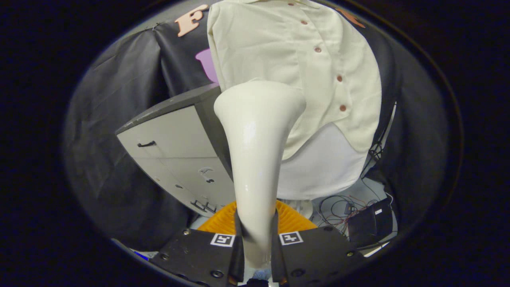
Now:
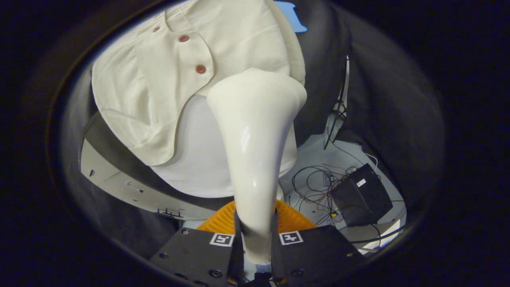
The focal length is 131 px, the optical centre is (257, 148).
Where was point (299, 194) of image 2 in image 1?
[322, 216]
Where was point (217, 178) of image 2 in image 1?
[303, 183]
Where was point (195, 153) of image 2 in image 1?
[305, 159]
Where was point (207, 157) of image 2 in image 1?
[311, 164]
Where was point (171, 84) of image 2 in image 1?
[323, 106]
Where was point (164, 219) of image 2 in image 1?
[181, 208]
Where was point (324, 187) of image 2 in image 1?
[344, 215]
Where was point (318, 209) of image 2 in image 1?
hidden
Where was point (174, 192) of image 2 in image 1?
hidden
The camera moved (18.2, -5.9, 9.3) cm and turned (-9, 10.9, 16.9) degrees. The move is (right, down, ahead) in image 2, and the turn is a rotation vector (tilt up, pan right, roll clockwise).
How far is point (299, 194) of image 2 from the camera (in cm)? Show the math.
In image 1: (322, 216)
Lens distortion: too large to triangulate
Depth by eye ≈ 106.7 cm
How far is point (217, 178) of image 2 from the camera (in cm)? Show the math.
In image 1: (303, 183)
Lens distortion: too large to triangulate
Depth by eye ≈ 30.0 cm
